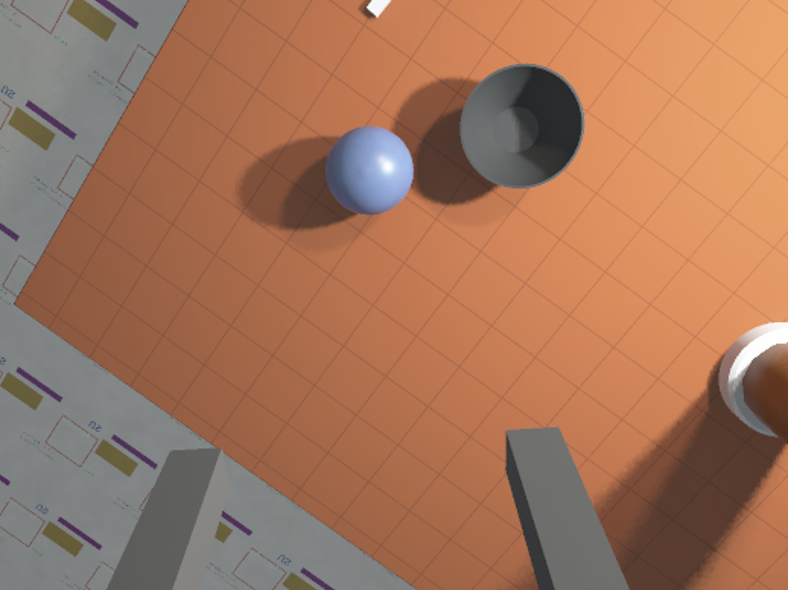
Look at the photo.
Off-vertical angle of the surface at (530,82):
32 degrees
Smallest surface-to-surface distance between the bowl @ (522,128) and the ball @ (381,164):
39 millimeters
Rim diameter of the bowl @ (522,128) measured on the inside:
84 millimeters
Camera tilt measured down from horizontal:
77 degrees
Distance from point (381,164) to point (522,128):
123 millimeters
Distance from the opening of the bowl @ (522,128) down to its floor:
40 millimeters
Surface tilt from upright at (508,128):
90 degrees
